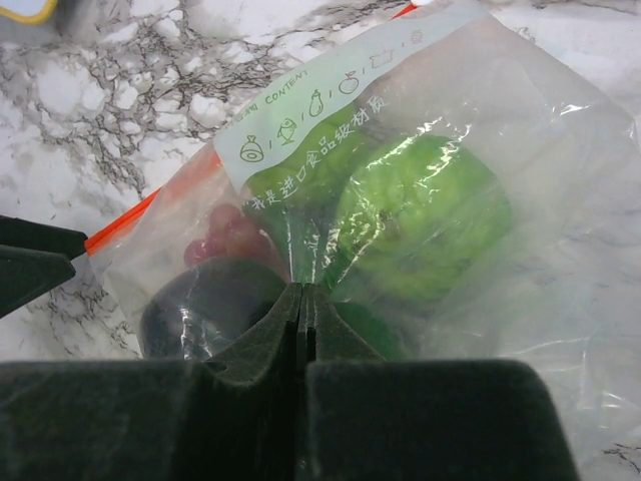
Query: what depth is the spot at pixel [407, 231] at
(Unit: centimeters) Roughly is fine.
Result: 17 centimeters
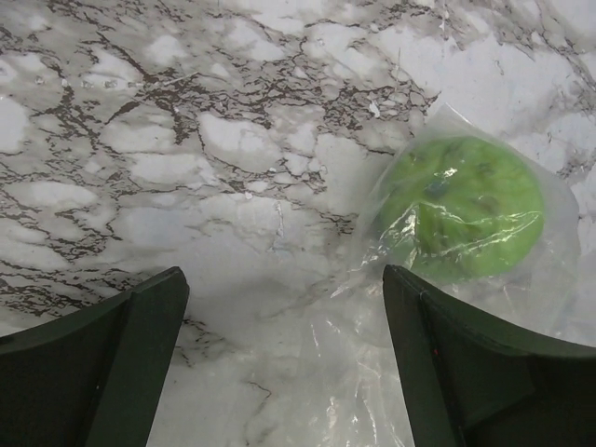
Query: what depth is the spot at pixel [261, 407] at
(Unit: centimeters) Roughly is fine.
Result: 17 centimeters
